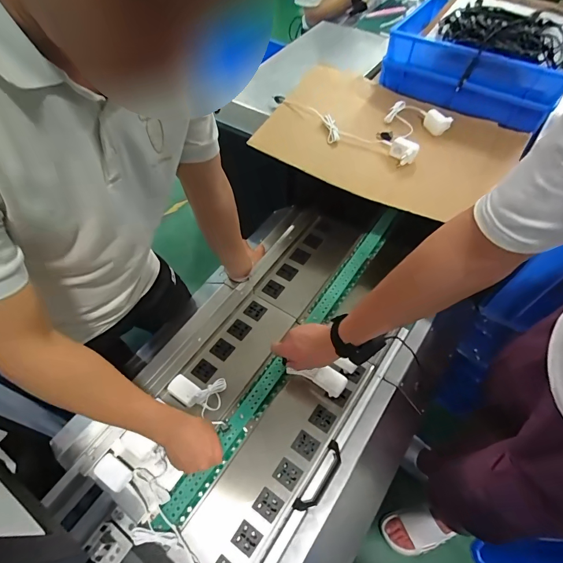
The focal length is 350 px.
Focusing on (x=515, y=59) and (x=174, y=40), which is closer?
(x=174, y=40)

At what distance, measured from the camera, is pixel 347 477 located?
62.7 centimetres

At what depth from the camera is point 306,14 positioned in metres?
1.54

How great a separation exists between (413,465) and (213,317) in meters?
0.81

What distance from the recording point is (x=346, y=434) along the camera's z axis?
0.67m

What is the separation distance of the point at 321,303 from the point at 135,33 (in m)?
0.59

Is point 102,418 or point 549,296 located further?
point 549,296

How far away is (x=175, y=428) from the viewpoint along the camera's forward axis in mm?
492

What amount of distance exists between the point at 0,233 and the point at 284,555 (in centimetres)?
61.4

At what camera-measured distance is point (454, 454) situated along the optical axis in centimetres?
111.3

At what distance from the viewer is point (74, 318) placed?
58.6cm

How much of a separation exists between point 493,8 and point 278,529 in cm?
129.8

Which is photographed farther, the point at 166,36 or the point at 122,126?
the point at 122,126

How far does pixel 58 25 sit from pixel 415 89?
924mm

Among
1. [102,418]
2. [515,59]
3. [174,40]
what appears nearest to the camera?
[174,40]

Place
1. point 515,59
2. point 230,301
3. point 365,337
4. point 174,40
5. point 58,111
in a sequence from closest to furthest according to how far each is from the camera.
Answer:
1. point 58,111
2. point 174,40
3. point 365,337
4. point 230,301
5. point 515,59

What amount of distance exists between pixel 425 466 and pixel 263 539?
2.549ft

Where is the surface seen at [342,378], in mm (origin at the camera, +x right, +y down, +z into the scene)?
(116, 189, 671)

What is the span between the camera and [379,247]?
3.036ft

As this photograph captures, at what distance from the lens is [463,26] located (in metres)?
0.93

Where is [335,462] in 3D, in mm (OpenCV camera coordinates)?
(98, 334, 626)

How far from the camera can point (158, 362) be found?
0.75m

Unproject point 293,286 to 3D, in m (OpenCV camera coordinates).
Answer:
(0.026, 0.017, 0.842)
